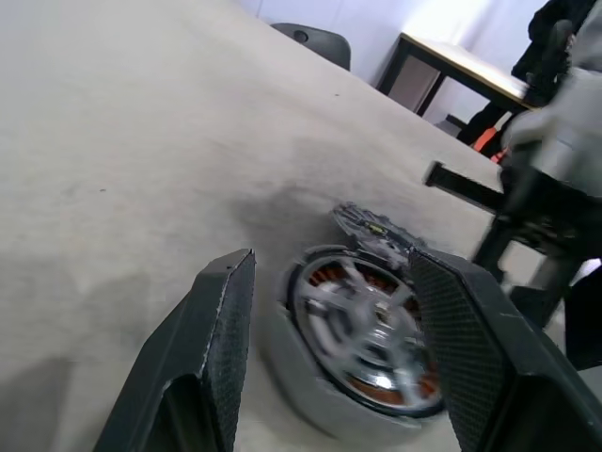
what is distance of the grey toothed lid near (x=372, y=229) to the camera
~0.207 metres
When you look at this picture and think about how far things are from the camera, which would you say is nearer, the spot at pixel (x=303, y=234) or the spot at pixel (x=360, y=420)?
the spot at pixel (x=360, y=420)
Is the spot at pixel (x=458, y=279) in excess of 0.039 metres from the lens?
yes
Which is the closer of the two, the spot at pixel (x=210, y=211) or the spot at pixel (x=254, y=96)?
the spot at pixel (x=210, y=211)
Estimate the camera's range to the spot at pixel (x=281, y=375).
~0.142 metres
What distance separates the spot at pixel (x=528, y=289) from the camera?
~0.173 metres
